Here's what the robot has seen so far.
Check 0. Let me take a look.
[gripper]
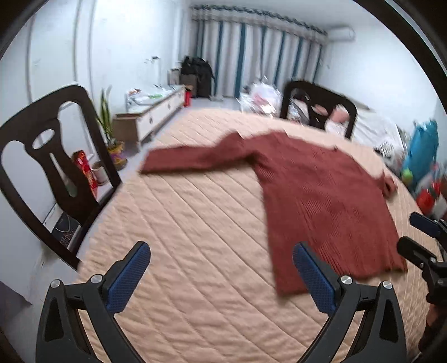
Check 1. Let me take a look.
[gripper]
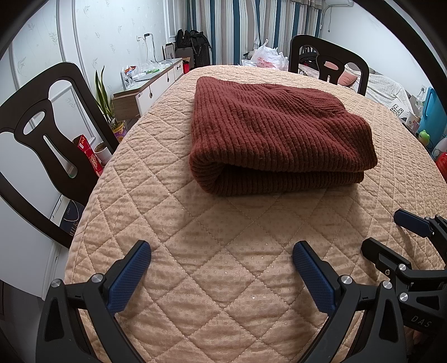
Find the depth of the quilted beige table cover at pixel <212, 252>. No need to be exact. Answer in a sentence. The camera is separated from the quilted beige table cover at pixel <212, 252> by 11 centimeters.
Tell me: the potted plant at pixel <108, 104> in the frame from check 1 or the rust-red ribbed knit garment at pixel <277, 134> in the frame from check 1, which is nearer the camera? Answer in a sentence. Comparing the potted plant at pixel <108, 104> in the frame from check 1 with the rust-red ribbed knit garment at pixel <277, 134> in the frame from check 1, the nearer to the camera is the rust-red ribbed knit garment.
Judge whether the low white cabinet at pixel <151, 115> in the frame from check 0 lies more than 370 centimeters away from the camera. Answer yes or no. no
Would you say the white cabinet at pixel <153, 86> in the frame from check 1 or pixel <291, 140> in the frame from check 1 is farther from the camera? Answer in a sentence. From the camera's viewpoint, the farther of the white cabinet at pixel <153, 86> in the frame from check 1 and pixel <291, 140> in the frame from check 1 is the white cabinet at pixel <153, 86> in the frame from check 1.
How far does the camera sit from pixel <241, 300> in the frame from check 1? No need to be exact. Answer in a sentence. The camera is separated from pixel <241, 300> in the frame from check 1 by 9 centimeters.
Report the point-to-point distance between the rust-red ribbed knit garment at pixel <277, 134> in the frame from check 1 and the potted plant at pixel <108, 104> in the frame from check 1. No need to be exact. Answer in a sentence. A string stretched from the rust-red ribbed knit garment at pixel <277, 134> in the frame from check 1 to the potted plant at pixel <108, 104> in the frame from check 1 would measure 156 centimeters.
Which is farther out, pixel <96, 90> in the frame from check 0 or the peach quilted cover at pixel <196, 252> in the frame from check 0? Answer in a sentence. Between pixel <96, 90> in the frame from check 0 and the peach quilted cover at pixel <196, 252> in the frame from check 0, the more distant from the lens is pixel <96, 90> in the frame from check 0.
